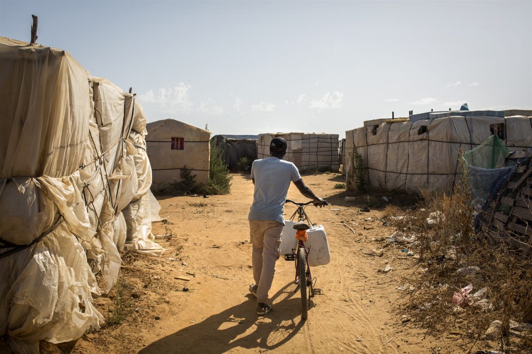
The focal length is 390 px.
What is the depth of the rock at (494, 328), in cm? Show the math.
Edge pixels: (486, 329), (501, 329)
True size: about 11.0 cm
Size in the image = 501 - 486 = 15 px
Distance = focal length * true size / size in the image = 390 * 11.0 / 15 = 286.0 cm
